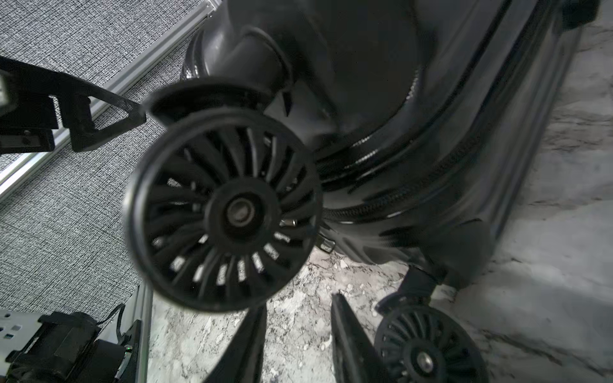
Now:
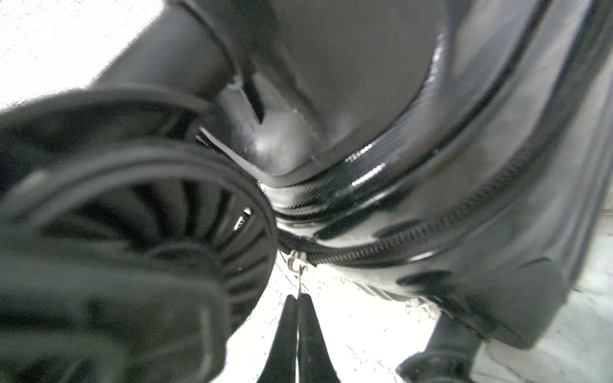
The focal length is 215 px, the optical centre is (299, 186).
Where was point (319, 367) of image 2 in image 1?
moved
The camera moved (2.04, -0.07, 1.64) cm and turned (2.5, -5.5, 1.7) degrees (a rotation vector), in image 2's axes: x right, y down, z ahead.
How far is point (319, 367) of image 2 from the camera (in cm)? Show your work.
Same point in image 1: it moved, so can't triangulate
Estimated depth ≈ 5.9 cm
